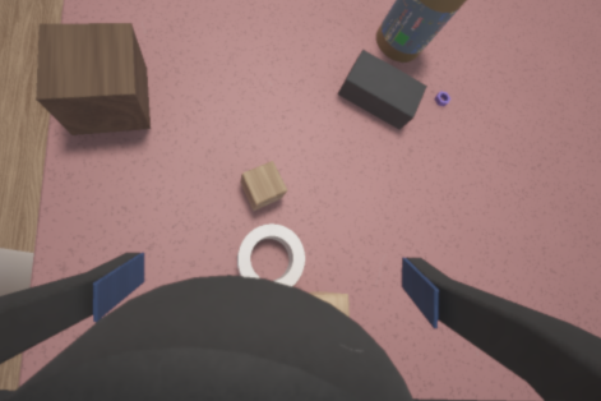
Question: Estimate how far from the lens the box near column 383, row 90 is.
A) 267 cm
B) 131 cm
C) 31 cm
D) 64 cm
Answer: C

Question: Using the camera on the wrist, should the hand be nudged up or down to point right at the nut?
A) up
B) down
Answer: A

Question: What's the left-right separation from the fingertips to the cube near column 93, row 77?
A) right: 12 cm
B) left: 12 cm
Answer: B

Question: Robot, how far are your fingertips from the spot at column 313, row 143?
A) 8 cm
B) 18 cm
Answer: B

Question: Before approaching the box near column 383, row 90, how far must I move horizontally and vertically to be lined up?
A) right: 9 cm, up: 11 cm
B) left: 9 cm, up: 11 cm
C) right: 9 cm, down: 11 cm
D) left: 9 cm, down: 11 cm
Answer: A

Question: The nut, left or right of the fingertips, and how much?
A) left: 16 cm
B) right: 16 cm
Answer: B

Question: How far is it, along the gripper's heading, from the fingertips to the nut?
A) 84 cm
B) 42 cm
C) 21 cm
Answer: C

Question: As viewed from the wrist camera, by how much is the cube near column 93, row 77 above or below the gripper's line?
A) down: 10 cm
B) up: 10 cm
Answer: B

